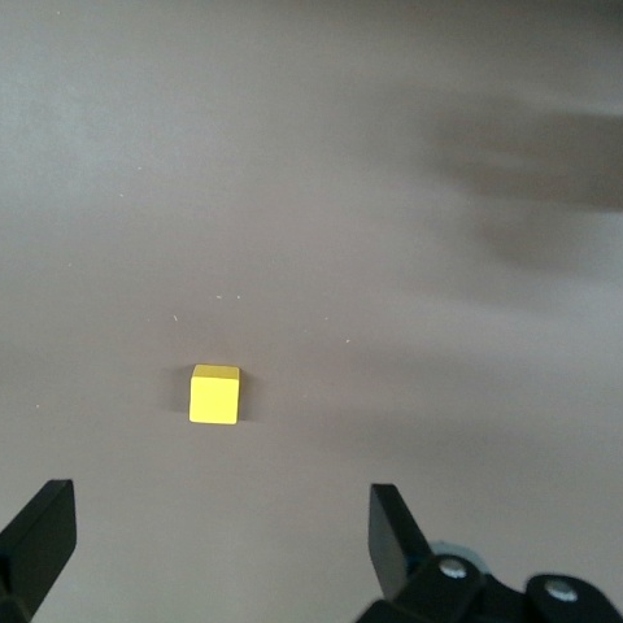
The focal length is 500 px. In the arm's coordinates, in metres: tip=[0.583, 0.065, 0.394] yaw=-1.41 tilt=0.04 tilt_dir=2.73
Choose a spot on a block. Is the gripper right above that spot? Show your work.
Block: at (214, 383)
Going straight down, the gripper lands at: (254, 313)
Gap right in the image ≈ -0.042 m
Gap up in the image ≈ -0.065 m
Image right, in the arm's axes = (cos(yaw), sin(yaw)) = (cos(-1.41), sin(-1.41)) = (0.160, -0.987)
Image up, in the arm's axes = (-sin(yaw), cos(yaw)) = (0.987, 0.160)
Move = gap right × image right + gap up × image up = -0.042 × (0.160, -0.987) + (-0.065) × (0.987, 0.160) = (-0.071, 0.031) m
Target = tip + move = (0.583, 0.065) + (-0.071, 0.031) = (0.512, 0.096) m
Length of the move = √((-0.071)² + 0.031²) = 0.077 m
Lined up (within 0.02 m)? 0.077 ≥ 0.02, so no
